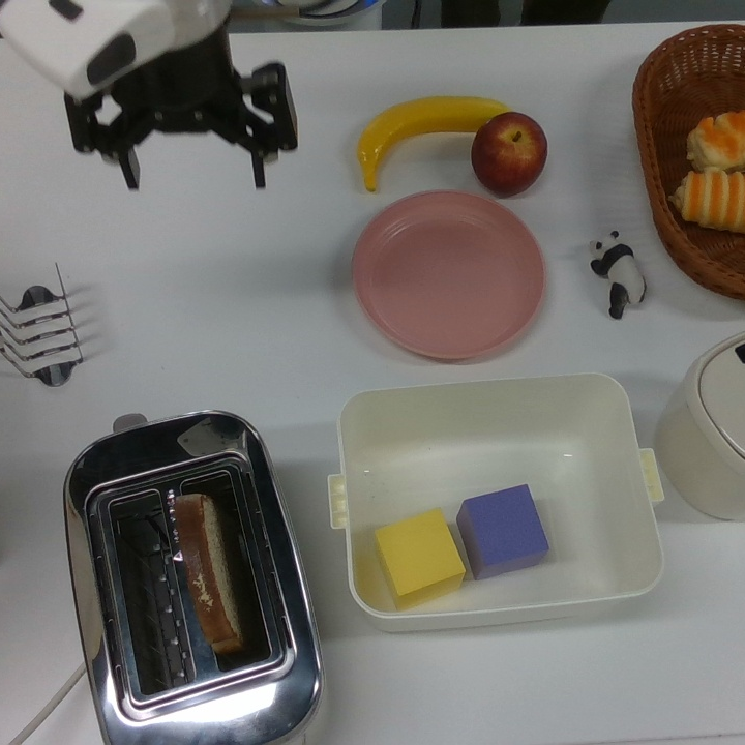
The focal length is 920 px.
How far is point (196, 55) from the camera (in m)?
0.541
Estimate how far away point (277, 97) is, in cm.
60.3
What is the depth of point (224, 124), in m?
0.616
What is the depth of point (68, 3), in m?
0.487
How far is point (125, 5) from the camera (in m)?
0.482
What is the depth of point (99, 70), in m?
0.495
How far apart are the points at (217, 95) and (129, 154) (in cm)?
9.9
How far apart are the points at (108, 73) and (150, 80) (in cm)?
5.1
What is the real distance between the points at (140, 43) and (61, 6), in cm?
4.3
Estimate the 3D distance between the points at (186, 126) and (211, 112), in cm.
2.6
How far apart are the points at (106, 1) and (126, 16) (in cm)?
1.4
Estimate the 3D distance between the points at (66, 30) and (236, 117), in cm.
16.5
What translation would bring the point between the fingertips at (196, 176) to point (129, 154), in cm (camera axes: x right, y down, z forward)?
-4.1, -0.9, -3.0
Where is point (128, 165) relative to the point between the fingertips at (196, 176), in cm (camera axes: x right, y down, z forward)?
-4.1, -0.2, -3.1
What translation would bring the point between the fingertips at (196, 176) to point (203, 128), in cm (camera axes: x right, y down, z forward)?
1.8, -1.9, -6.2
